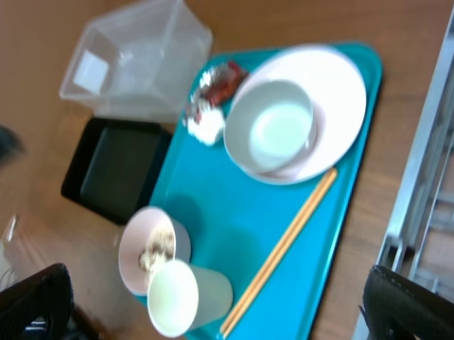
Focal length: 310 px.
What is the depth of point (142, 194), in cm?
50.3
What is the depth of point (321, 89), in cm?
38.9
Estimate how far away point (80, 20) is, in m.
0.866
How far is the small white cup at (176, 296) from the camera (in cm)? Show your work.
Physical span ≈ 9.8 cm
Opposite edges: (148, 309), (225, 276)
Apparent span = √((225 - 148)² + (309 - 276)²) = 84 px
Distance from the camera = focal length × physical span / apparent span = 310 × 9.8 / 84 = 36.2 cm
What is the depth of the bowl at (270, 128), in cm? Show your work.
Physical span ≈ 11.7 cm
Opposite edges: (224, 137), (314, 115)
Apparent span = √((314 - 224)² + (137 - 115)²) = 93 px
Distance from the camera = focal length × physical span / apparent span = 310 × 11.7 / 93 = 39.0 cm
